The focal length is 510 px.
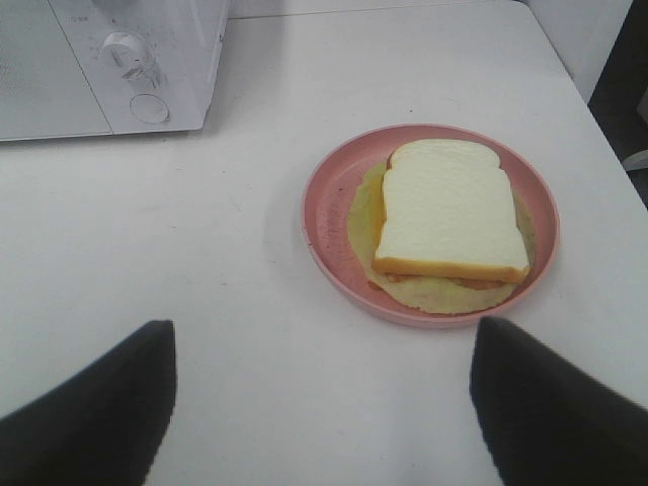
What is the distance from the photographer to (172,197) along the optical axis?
480 mm

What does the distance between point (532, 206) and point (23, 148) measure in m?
0.508

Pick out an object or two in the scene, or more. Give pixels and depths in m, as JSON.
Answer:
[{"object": "sandwich", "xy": [450, 209], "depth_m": 0.388}, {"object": "pink plate", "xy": [324, 218], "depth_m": 0.440}]

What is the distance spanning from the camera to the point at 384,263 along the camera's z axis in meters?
0.364

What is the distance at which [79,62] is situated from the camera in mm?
456

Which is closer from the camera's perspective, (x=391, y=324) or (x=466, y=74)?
(x=391, y=324)

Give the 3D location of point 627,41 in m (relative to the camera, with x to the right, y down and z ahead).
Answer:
(1.017, -0.612, 1.712)

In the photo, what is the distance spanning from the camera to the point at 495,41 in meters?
0.621

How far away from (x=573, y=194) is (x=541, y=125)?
9.8cm

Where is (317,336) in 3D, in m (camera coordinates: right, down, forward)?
(-0.005, 0.085, 0.378)

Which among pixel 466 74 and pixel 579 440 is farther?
pixel 466 74

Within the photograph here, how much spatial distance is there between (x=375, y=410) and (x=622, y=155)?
1323mm

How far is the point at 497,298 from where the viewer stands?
0.368 m

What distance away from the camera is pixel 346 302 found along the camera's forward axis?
395 mm

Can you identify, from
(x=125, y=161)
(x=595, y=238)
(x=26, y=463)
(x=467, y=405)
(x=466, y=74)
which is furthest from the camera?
(x=466, y=74)

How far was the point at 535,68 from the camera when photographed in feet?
1.906

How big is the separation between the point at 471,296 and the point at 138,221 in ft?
0.977

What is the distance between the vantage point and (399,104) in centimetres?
55.2
